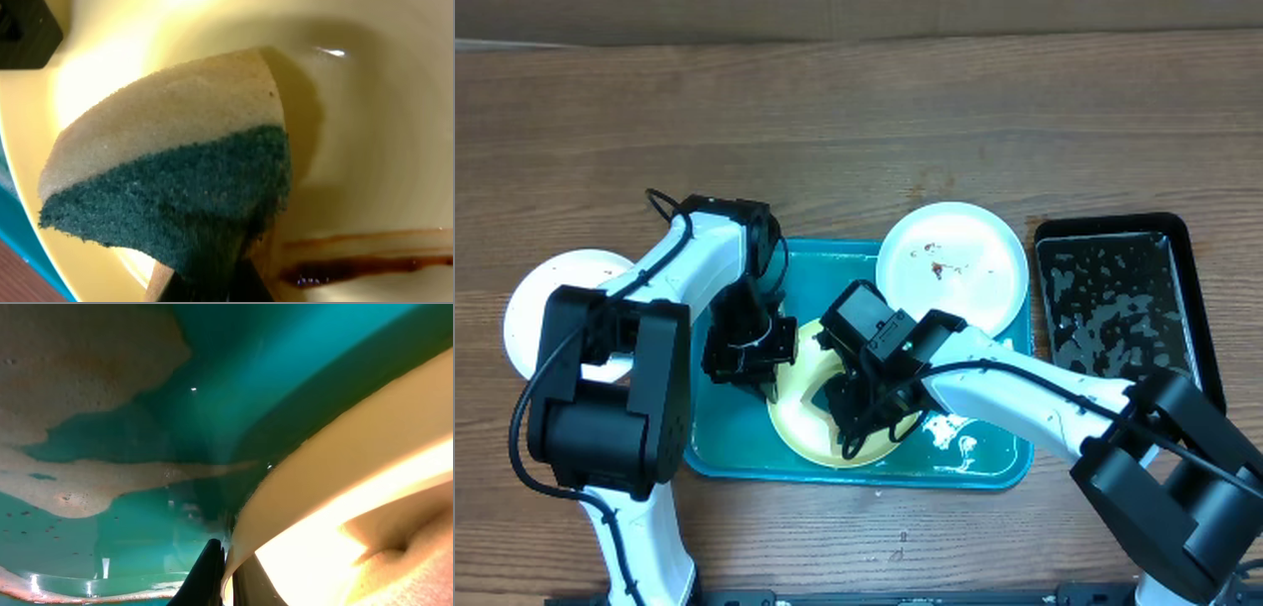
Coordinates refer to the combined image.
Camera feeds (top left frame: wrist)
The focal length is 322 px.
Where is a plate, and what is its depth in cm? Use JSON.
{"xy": [395, 98], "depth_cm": 7.6}
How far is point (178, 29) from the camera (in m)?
0.093
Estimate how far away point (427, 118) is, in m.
0.074
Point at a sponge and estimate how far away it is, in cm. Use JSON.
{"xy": [187, 167], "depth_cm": 7.1}
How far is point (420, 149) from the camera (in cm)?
7.7
